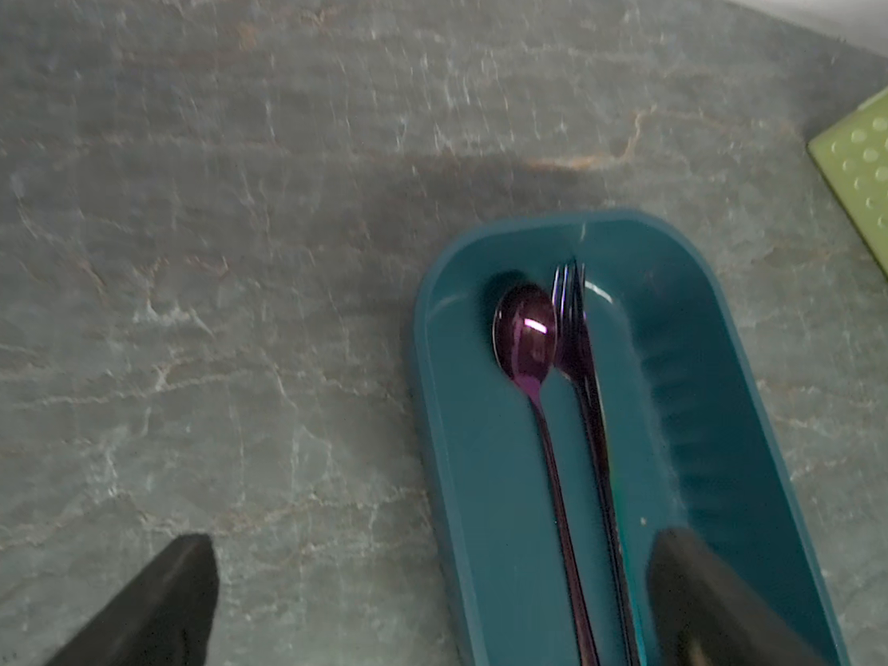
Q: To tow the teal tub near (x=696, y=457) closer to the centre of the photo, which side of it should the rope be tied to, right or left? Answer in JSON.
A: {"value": "left"}
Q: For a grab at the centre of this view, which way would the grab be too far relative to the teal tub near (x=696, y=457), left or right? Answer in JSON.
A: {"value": "left"}
